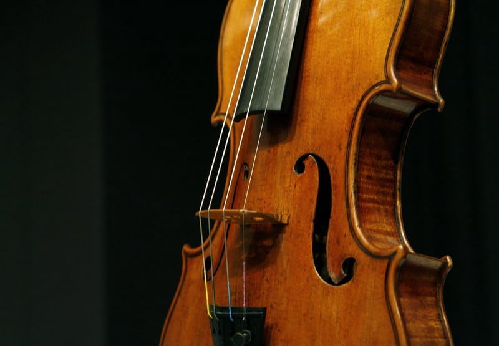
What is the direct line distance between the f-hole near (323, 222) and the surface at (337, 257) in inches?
They're about 1.1 inches apart.

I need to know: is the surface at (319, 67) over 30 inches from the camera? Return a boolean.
false

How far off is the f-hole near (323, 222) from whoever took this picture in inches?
Close to 21.0 inches.

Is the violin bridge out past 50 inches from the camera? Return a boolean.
false

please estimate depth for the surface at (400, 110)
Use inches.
About 21.6 inches from the camera.

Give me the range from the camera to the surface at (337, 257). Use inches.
Approximately 20.1 inches.

